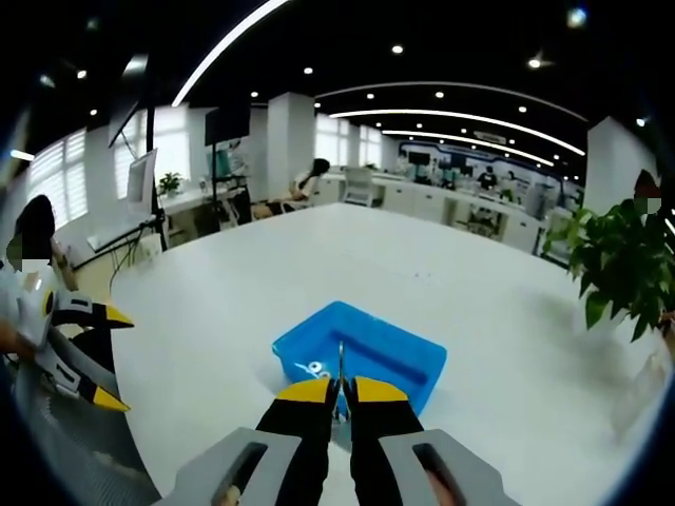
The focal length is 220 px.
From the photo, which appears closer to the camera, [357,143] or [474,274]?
[474,274]

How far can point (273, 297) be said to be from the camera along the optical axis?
1.289 ft

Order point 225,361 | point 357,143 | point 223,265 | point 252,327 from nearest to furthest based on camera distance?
point 225,361
point 252,327
point 223,265
point 357,143

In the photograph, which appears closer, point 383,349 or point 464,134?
point 383,349

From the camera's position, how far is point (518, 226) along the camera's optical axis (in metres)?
1.764

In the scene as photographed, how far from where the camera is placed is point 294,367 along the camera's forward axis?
0.695 ft

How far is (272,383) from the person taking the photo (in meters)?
0.235

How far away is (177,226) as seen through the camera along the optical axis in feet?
8.639

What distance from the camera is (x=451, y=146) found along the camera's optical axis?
4676mm

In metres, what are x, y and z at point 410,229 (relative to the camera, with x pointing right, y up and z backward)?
(0.271, 0.156, -0.817)

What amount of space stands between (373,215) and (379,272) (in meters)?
0.546

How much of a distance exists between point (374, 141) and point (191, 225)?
515.1 cm

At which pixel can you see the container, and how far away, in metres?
(364,353), 0.282 metres

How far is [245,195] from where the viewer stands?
239.3 centimetres

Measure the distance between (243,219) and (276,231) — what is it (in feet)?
6.766

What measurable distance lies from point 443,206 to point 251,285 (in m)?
2.441

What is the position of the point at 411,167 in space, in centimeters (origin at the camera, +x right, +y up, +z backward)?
(178.9, 257.2, -495.0)

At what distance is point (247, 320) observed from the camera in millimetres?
331

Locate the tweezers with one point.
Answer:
(341, 370)
